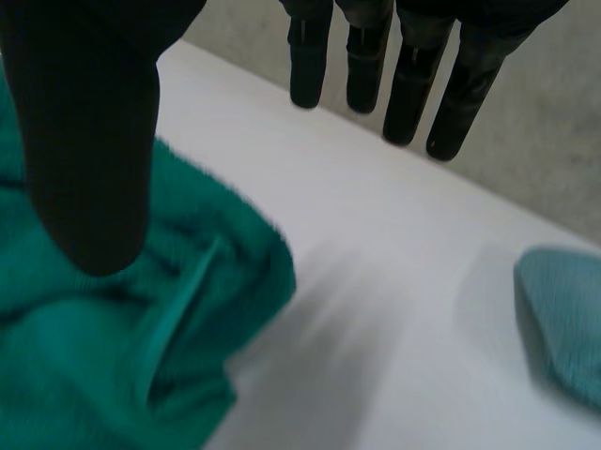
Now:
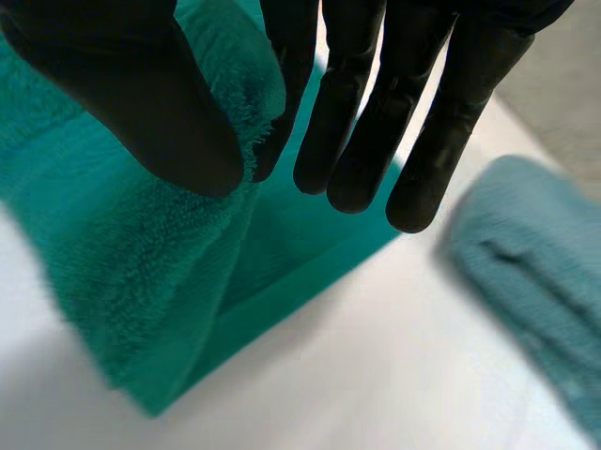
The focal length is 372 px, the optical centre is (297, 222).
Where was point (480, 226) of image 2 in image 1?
[580, 353]
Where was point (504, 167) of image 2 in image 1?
[544, 267]
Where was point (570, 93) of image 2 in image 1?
[538, 165]
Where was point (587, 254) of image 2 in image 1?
out of view
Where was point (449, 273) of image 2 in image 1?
[558, 398]
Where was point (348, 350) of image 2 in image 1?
out of view
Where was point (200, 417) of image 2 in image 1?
out of view
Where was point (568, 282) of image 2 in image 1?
out of view
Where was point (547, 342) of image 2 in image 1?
out of view
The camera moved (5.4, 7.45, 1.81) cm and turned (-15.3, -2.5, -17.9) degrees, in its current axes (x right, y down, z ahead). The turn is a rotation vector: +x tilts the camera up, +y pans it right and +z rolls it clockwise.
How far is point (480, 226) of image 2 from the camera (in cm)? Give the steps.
Match in image 1: (580, 353)
Lens distortion: small
Without the rotation = (580, 353) rotated by (15.3, 2.5, 17.9) degrees = (544, 330)
Disparity in y = 330 − 226 = 104 px
Pixels from centre = 330 − 222 = 108 px
Depth = (focal length × move down − pixels from centre × move ahead) / disparity = (372 × 7.45 − 108 × 1.81) / 104 = (2771.4 − 195.48) / 104 = 2575.92 / 104 = 24.8 cm
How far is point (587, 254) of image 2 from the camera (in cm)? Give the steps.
Match in image 1: out of view, so can't triangulate
Depth ≈ 24.1 cm
